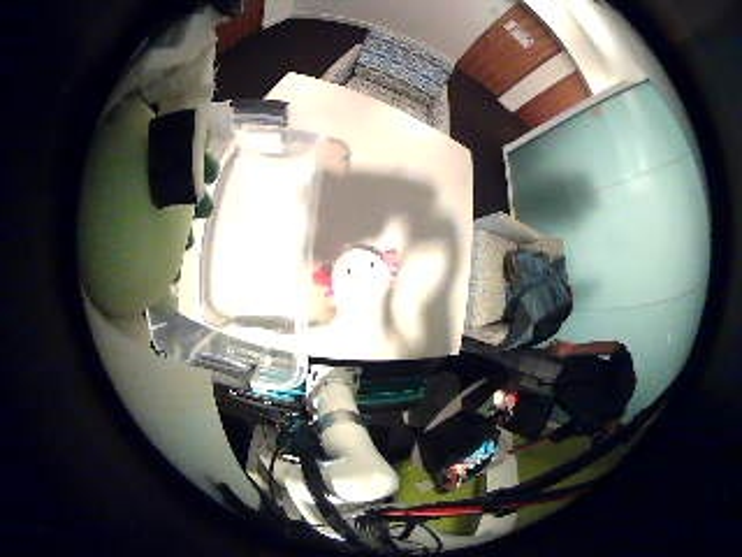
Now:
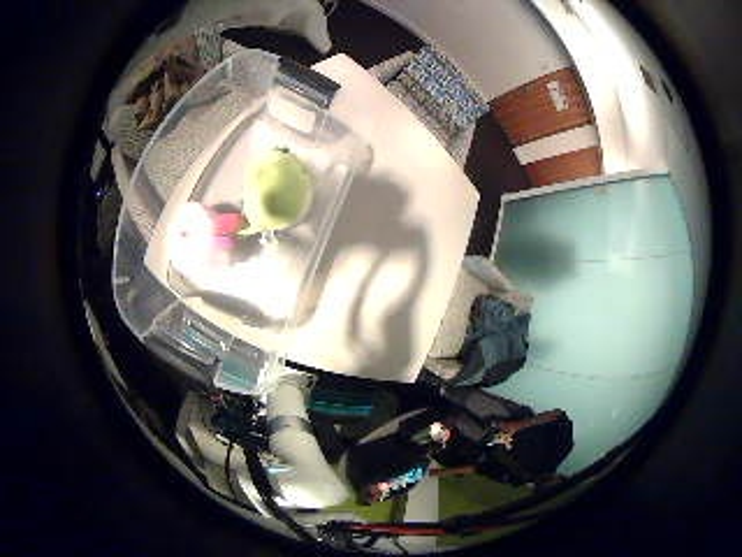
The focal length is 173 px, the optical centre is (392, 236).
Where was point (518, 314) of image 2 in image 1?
[553, 260]
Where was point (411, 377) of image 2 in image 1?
[453, 349]
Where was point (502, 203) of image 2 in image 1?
[504, 155]
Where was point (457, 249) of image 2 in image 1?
[464, 213]
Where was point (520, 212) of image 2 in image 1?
[525, 158]
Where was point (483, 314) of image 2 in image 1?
[517, 270]
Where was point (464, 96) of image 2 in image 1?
[427, 65]
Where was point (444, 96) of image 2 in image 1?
[406, 72]
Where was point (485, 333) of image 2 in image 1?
[524, 288]
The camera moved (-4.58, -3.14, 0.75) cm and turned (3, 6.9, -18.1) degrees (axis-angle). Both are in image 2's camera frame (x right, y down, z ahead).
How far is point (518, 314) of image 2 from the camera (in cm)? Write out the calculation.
Match in image 1: (553, 260)
Lens distortion: too large to triangulate
Depth ≈ 113.2 cm
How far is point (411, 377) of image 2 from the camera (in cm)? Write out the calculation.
Match in image 1: (453, 349)
Lens distortion: too large to triangulate
Depth ≈ 47.2 cm
